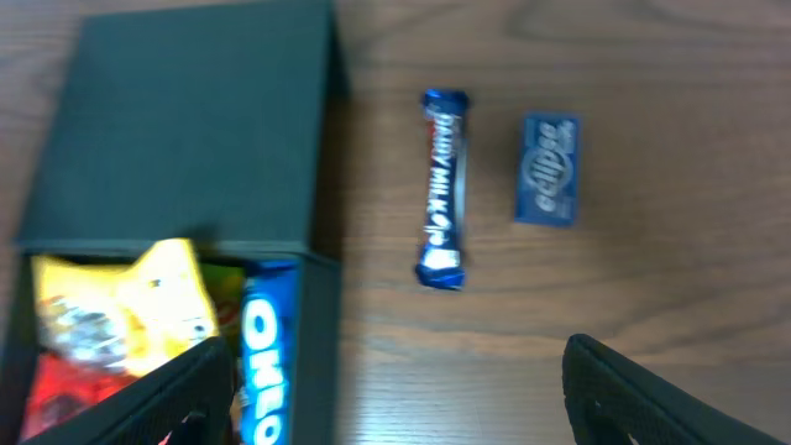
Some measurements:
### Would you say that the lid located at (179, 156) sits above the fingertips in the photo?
yes

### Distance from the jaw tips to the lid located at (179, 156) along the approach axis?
17.3 cm

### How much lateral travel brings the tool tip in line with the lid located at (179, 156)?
left 13.5 cm

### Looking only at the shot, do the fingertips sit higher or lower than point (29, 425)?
higher

